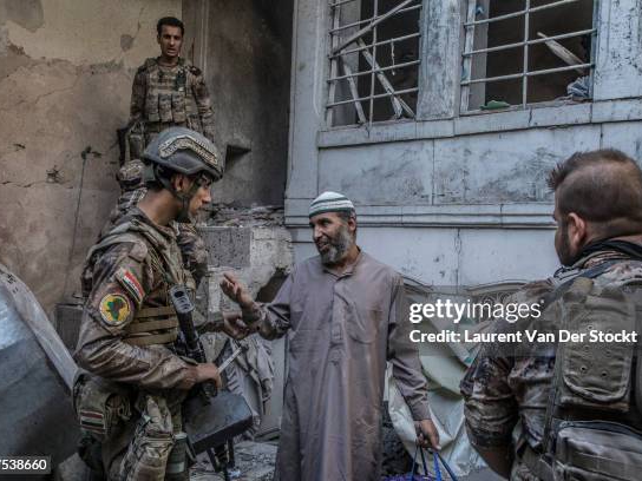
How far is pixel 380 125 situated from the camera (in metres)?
6.15

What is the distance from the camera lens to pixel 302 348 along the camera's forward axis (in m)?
3.68

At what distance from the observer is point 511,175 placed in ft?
17.0

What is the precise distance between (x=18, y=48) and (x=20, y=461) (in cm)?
439

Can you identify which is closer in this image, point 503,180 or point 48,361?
point 48,361

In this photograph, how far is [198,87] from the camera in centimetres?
682

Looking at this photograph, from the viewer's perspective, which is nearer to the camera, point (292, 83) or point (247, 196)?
point (292, 83)

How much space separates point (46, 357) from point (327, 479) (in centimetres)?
203

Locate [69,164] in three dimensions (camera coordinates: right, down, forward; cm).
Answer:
(-276, -83, 687)

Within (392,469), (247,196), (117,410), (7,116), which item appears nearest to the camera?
(117,410)

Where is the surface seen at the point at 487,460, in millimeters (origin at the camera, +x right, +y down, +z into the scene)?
(574, 757, 2134)

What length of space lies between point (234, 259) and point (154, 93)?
77.8 inches

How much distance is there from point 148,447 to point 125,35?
596 cm

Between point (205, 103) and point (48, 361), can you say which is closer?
point (48, 361)

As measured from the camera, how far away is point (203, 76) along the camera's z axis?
7.63 m

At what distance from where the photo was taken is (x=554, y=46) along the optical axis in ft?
16.9

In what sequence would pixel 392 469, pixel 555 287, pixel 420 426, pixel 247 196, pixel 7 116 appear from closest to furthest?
pixel 555 287 → pixel 420 426 → pixel 392 469 → pixel 7 116 → pixel 247 196

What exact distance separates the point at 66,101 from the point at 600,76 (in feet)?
17.5

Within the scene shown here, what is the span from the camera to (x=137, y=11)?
735cm

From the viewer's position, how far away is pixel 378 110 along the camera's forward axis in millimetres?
8419

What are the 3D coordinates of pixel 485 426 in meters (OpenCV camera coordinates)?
(0.54, 0.61, 2.03)

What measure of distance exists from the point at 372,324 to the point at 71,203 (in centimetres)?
456

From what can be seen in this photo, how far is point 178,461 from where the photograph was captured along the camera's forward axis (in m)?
2.61
